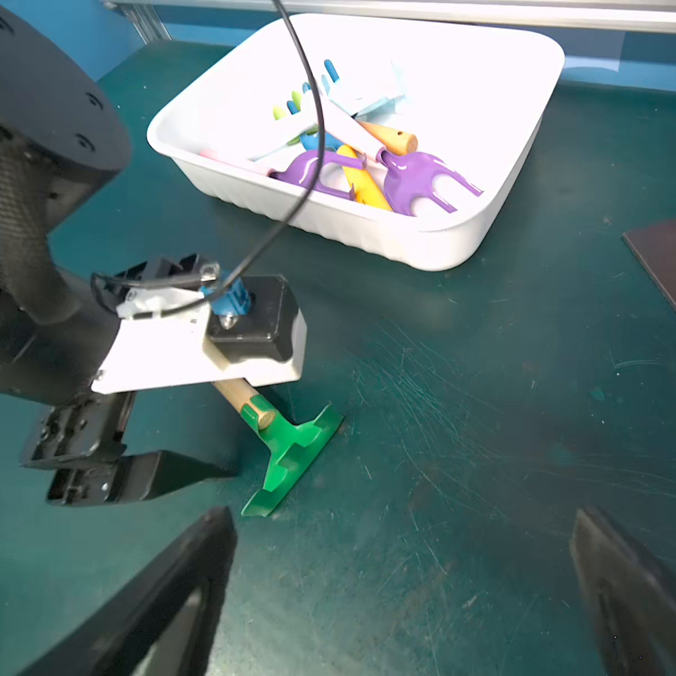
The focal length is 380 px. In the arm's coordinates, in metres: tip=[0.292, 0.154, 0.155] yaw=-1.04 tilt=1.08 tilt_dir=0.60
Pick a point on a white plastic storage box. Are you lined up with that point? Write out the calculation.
White plastic storage box: at (476, 76)
Spot straight below the gripper: (431, 579)
Offset right in the image ≈ 0.070 m
Offset up in the image ≈ 0.412 m
Image right, in the arm's axes = (cos(yaw), sin(yaw)) = (cos(-1.04), sin(-1.04)) = (0.506, -0.862)
Image up, in the arm's axes = (-sin(yaw), cos(yaw)) = (0.862, 0.506)
Move = offset right × image right + offset up × image up = 0.070 × (0.506, -0.862) + 0.412 × (0.862, 0.506) = (0.391, 0.148) m
Target = tip + move = (0.292, 0.154) + (0.391, 0.148) = (0.683, 0.302) m
Distance to move = √(0.391² + 0.148²) = 0.418 m
Lined up (within 0.02 m)? 0.418 ≥ 0.02, so no
